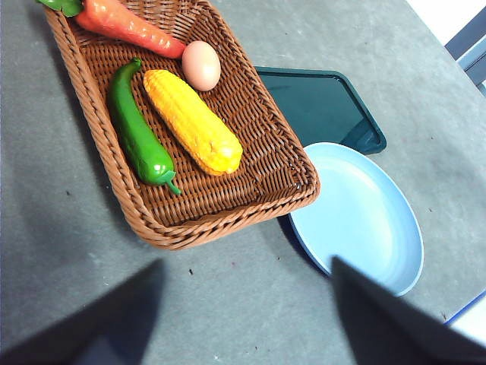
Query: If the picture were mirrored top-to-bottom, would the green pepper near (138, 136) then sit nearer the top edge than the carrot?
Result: yes
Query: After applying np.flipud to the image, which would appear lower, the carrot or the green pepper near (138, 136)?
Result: the carrot
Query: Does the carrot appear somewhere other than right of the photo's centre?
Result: yes
